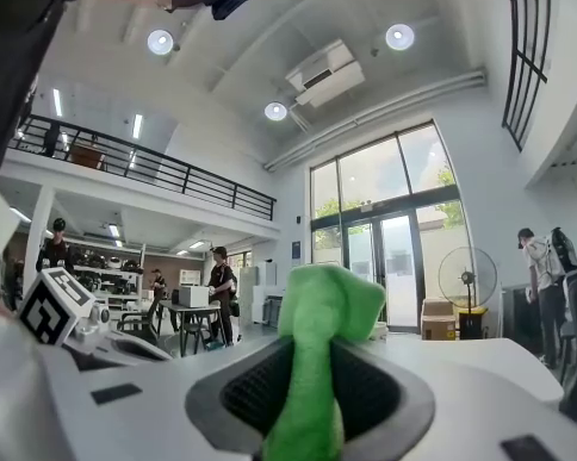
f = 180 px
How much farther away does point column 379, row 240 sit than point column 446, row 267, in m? about 1.36 m
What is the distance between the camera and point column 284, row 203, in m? about 5.43 m
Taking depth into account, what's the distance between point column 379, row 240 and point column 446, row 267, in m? about 1.51 m
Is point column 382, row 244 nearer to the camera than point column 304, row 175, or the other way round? point column 382, row 244
